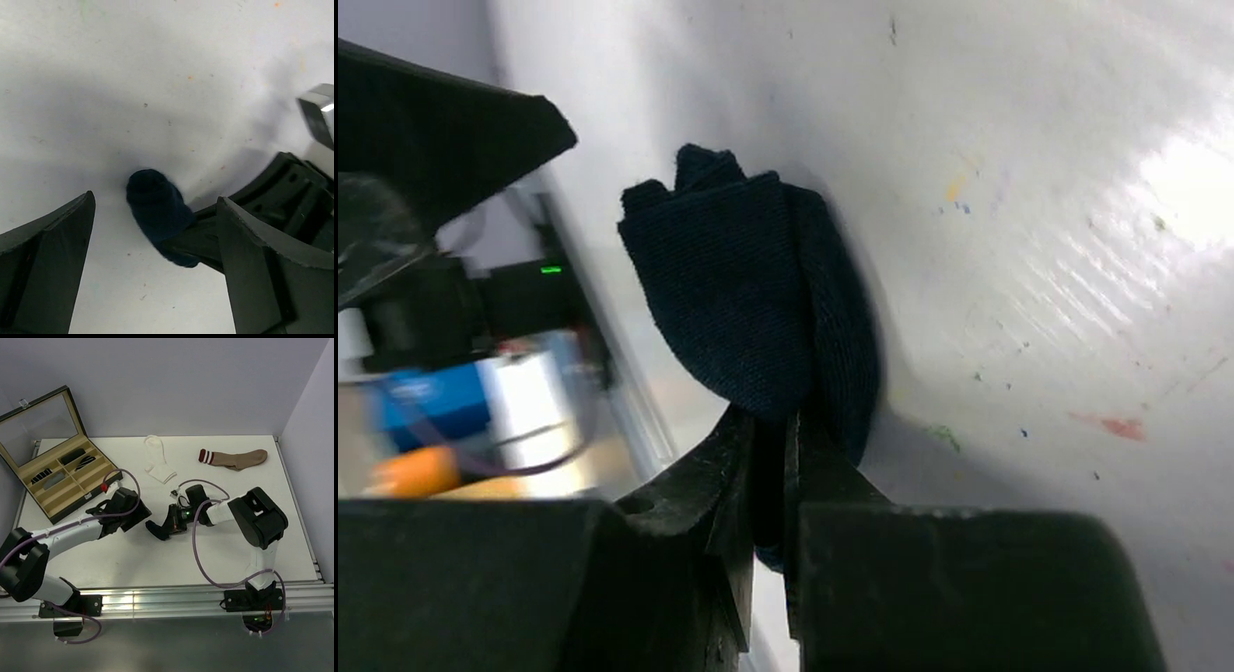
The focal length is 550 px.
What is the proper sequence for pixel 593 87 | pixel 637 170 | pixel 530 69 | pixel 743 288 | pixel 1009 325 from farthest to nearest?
pixel 530 69, pixel 593 87, pixel 637 170, pixel 743 288, pixel 1009 325

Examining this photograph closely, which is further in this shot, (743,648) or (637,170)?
(637,170)

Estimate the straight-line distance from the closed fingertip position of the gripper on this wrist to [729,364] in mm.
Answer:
30

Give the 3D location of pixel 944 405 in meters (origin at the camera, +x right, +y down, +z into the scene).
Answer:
(0.030, 0.015, 0.114)

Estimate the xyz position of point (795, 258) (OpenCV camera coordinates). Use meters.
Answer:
(-0.001, -0.017, 0.125)

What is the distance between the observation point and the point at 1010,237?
0.292 ft

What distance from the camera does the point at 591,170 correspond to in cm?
33.1

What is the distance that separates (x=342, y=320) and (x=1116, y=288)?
17.88 inches

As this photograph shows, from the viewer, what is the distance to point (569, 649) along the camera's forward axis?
3.0 centimetres

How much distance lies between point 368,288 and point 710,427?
177mm

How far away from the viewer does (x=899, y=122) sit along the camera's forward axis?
4.08 inches

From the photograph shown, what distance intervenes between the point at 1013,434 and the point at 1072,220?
0.04 metres

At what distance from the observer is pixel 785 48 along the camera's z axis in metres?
0.13

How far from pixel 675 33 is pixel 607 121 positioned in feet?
0.36

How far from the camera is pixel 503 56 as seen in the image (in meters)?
0.54

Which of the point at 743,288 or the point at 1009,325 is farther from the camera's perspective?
the point at 743,288

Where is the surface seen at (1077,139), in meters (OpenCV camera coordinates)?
(0.039, -0.027, 0.075)

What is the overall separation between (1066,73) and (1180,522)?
0.07 meters

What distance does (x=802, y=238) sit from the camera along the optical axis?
0.12 meters

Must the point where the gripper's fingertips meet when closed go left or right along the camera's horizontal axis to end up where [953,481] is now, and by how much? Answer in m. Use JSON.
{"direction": "right", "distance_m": 0.039}

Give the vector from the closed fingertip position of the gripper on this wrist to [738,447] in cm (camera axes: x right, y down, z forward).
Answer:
(-0.5, 0.2, -4.9)

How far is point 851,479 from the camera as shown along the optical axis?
0.09 meters

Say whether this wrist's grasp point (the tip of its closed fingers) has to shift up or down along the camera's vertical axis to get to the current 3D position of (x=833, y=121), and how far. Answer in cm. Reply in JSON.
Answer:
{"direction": "up", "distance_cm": 6.5}

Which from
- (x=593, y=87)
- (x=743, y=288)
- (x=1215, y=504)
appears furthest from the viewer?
(x=593, y=87)

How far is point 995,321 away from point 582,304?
0.41 m

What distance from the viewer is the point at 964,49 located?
87mm

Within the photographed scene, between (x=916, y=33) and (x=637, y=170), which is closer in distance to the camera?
(x=916, y=33)
